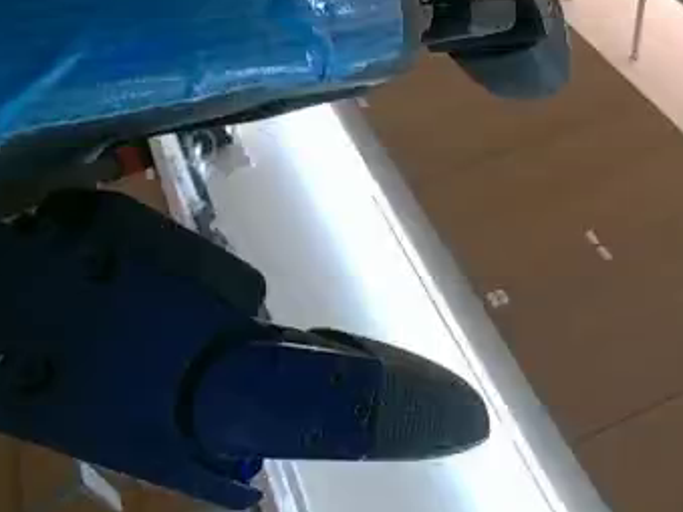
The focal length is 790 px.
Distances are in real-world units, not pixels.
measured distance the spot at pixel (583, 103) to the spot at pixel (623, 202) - 0.5 metres.
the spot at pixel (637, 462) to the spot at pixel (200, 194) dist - 1.8 metres.
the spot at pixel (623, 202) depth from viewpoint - 2.2 metres.
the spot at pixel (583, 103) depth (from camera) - 2.5 metres.
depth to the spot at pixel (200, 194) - 3.0 metres.
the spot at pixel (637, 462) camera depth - 1.7 metres.
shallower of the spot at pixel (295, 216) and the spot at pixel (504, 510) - The spot at pixel (504, 510).
